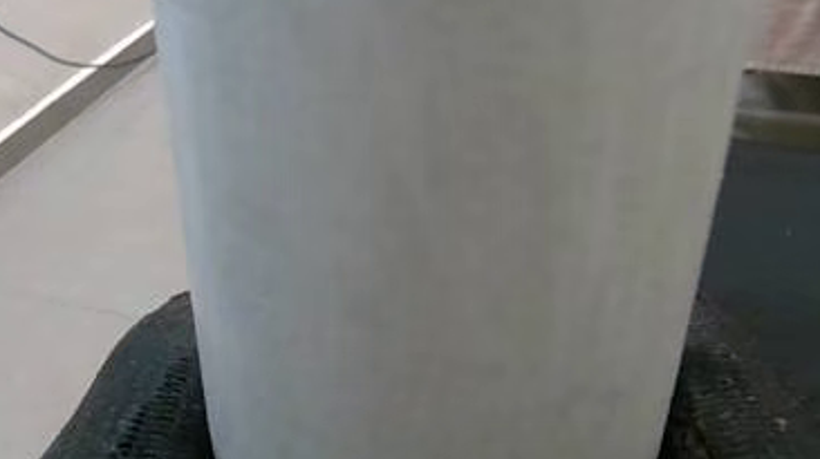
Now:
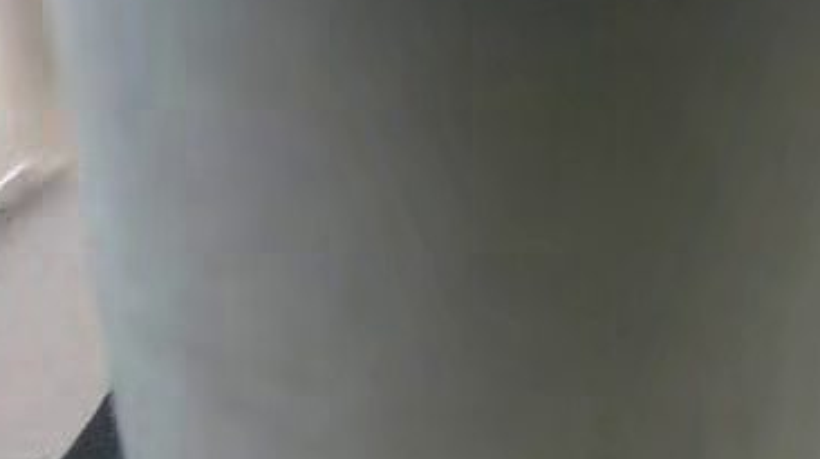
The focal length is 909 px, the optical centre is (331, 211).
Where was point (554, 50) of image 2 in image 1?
out of view
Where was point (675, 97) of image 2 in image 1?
out of view
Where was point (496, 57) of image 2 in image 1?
out of view
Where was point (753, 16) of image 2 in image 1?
out of view
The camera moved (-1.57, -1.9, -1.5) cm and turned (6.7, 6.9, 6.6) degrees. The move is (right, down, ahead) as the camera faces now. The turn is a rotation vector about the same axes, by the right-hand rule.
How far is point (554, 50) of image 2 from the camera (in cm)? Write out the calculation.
In image 1: out of view, so can't triangulate
Depth ≈ 4.3 cm
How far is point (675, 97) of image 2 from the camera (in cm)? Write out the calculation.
In image 1: out of view, so can't triangulate
Depth ≈ 4.3 cm
